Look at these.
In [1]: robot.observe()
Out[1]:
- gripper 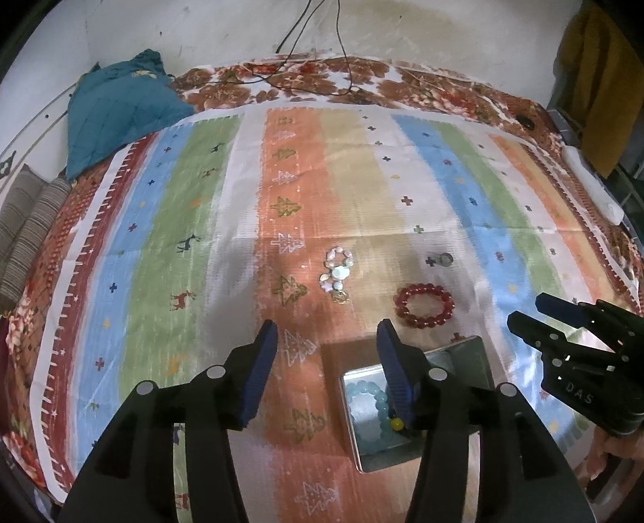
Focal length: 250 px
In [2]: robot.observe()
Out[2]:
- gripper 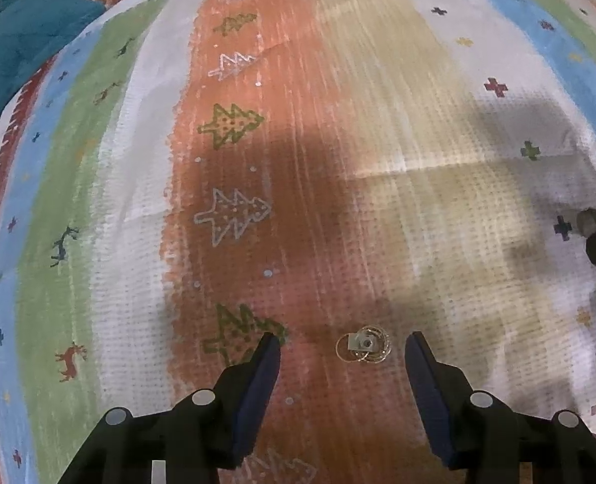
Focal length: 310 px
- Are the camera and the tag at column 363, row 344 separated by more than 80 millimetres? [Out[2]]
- Yes
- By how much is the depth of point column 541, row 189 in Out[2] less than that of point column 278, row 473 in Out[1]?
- 28 millimetres
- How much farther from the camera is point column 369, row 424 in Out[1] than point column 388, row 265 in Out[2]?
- 61 millimetres
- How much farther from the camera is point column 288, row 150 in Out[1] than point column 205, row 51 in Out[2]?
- 207 millimetres
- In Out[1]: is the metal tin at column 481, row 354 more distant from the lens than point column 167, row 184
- No
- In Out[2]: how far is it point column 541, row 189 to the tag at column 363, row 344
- 144 millimetres
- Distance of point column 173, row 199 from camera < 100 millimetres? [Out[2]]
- No
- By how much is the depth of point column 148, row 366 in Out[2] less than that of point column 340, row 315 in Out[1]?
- 130 millimetres
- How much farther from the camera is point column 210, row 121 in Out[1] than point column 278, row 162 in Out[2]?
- 328 millimetres
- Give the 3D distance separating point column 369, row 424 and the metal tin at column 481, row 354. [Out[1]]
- 130 millimetres
